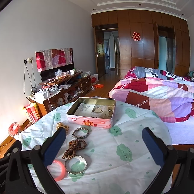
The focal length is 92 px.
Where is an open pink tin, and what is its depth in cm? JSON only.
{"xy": [91, 113], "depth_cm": 43.3}
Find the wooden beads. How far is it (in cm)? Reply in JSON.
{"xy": [73, 147], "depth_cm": 25.1}
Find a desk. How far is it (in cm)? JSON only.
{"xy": [135, 134], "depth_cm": 30.3}
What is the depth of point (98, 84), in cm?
257.0
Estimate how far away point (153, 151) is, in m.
0.071
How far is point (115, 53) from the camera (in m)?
3.801
